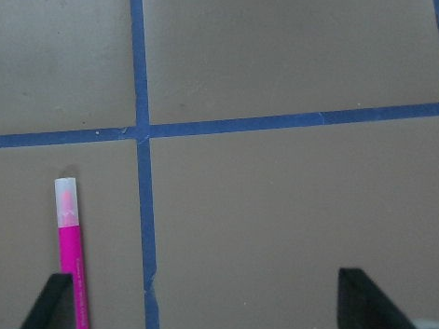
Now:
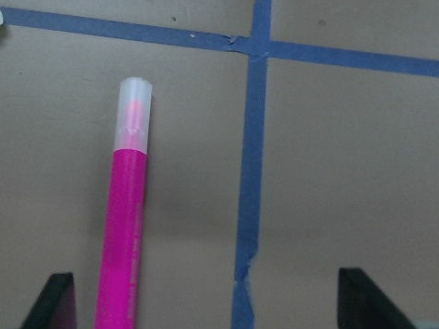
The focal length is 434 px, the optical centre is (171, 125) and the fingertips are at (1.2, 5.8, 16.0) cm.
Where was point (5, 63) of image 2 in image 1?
out of view
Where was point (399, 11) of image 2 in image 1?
[236, 83]
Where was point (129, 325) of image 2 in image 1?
out of view
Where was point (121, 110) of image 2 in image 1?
[58, 200]
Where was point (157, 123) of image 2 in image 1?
[83, 200]
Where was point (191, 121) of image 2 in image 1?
[105, 194]
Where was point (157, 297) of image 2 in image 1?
[100, 309]
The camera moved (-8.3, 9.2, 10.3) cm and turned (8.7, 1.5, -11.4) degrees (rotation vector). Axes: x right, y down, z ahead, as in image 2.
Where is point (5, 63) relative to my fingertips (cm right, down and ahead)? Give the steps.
Same point in image 1: out of view, so can't triangulate
Depth: about 22.2 cm
Right of the camera = (x - centre x) * depth / focal length = (5 - 171) * 22.2 / 434 = -8.5 cm
Down from the camera = (y - centre y) * depth / focal length = (63 - 125) * 22.2 / 434 = -3.2 cm
Offset = (right, down, depth) - fingertips = (-8.5, -3.2, 22.2) - (1.2, 5.8, 16.0) = (-9.7, -9.0, 6.2) cm
Is that point where the fingertips would close? no
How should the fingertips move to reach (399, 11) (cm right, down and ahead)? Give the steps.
Same point in image 1: (236, 83)
Lens distortion: small
Corrected for the turn = (236, 83) rotated by (-8.7, -1.5, 11.4) degrees = (225, 161)
Disparity in x = 225 - 399 = -174 px
Pixels from centre = 225 - 171 = 54 px
Depth = (focal length * move right - pixels from centre * move ahead) / disparity = (434 * (-8.3) - 54 * 10.3) / (-174) = (-3602.2 - 556.2) / (-174) = -4158.4 / (-174) = 23.9 cm
Right of the camera = (x - centre x) * depth / focal length = (399 - 171) * 23.9 / 434 = 12.6 cm
Down from the camera = (y - centre y) * depth / focal length = (11 - 125) * 23.9 / 434 = -6.3 cm
Offset = (right, down, depth) - fingertips = (12.6, -6.3, 23.9) - (1.2, 5.8, 16.0) = (11.4, -12.1, 7.9) cm
Is that point where the fingertips would close? no
